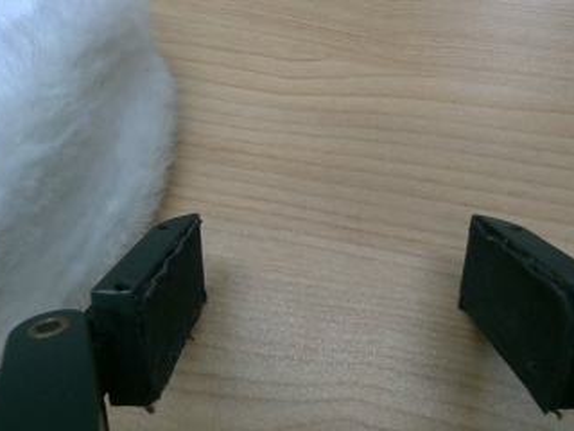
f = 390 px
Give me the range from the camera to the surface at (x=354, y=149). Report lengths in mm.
127
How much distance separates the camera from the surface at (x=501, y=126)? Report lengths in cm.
13.0
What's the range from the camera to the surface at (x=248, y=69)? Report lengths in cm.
14.8
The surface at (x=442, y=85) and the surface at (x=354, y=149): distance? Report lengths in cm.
4.6
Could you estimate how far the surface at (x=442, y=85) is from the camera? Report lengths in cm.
14.1
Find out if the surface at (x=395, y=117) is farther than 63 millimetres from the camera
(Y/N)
Y
